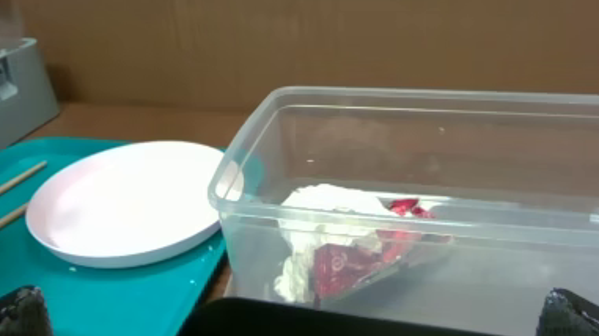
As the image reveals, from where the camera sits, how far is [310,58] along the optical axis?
0.615 m

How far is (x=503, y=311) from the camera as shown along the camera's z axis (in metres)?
0.280

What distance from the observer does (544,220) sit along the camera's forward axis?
0.425 m

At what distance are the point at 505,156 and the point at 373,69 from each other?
0.223 metres

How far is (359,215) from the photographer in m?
0.273

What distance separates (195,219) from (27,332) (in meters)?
0.351

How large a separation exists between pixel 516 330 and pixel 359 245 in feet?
0.319

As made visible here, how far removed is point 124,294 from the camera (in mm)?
373

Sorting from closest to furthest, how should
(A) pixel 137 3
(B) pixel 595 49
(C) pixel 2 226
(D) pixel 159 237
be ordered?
(D) pixel 159 237, (C) pixel 2 226, (B) pixel 595 49, (A) pixel 137 3

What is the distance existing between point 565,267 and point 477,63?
1.182 feet

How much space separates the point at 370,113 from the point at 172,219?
192mm

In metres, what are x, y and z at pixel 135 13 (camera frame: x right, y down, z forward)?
(-0.209, -0.198, 0.635)

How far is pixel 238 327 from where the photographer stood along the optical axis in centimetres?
31.0

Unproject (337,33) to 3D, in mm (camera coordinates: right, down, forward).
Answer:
(44, -158, 591)

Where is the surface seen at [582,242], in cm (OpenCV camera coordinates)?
(13.7, 3.6, 25.2)

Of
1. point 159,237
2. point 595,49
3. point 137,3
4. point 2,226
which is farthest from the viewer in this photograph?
point 137,3

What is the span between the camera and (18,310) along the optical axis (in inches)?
3.39

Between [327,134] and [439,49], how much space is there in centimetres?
21.3

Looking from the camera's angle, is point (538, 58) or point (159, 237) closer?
point (159, 237)

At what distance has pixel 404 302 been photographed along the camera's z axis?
29.0cm

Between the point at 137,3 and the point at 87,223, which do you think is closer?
the point at 87,223

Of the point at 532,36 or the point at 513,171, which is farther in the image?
the point at 532,36

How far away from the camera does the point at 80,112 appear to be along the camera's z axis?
697 mm
